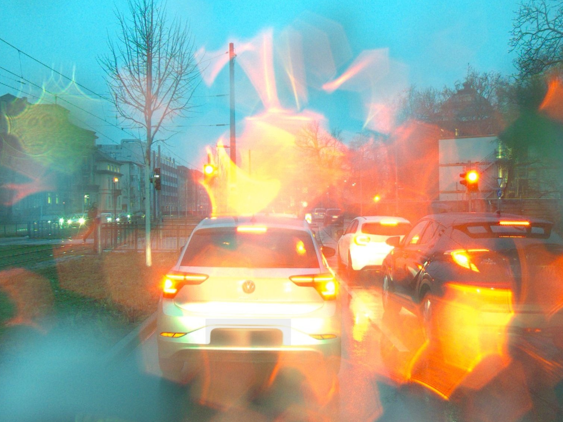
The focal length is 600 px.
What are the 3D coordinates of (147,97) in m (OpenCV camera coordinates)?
(-3.14, -2.54, 14.10)

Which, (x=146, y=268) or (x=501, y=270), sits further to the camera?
(x=146, y=268)

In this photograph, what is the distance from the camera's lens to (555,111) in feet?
47.3

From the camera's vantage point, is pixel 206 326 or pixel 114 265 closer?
pixel 206 326

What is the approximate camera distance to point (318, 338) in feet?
16.6

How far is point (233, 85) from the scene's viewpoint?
103ft

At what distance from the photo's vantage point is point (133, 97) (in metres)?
14.5

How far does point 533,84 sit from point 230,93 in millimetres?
19481

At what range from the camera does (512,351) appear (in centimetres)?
598

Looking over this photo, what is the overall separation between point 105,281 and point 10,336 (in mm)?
5194

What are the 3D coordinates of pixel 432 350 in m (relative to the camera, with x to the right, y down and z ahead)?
(1.55, 1.37, 6.14)

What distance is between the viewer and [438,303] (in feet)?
21.2

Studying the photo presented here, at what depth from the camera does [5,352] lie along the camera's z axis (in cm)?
615

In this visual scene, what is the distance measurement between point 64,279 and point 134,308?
4645 millimetres

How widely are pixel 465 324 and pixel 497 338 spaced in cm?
33

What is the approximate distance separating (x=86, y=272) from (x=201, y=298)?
978cm

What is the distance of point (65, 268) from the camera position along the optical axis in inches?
587

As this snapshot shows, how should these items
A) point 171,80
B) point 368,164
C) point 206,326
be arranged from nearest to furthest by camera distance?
point 206,326
point 368,164
point 171,80

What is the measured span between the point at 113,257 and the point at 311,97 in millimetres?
49187

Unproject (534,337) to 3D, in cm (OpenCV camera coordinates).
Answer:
(253, 121, 594)

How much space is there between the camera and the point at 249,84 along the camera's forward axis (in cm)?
3133

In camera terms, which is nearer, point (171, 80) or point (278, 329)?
point (278, 329)

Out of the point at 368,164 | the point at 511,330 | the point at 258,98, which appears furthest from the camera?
the point at 258,98
